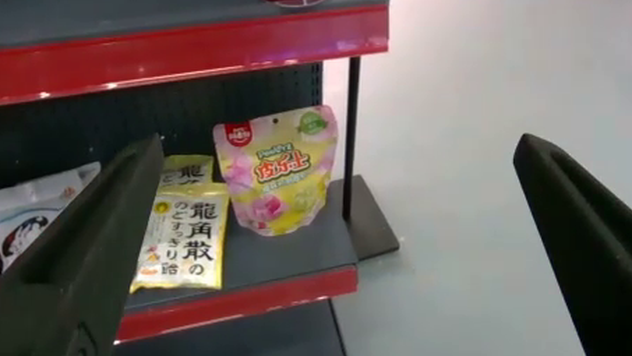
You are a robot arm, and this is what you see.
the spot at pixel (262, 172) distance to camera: 649 millimetres
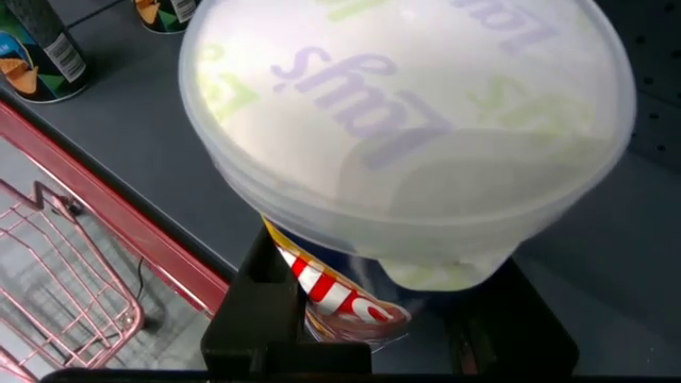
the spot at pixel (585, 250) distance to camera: 262 millimetres
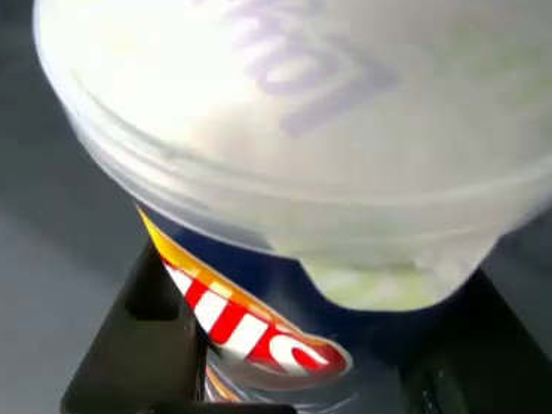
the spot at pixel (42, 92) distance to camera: 379 millimetres
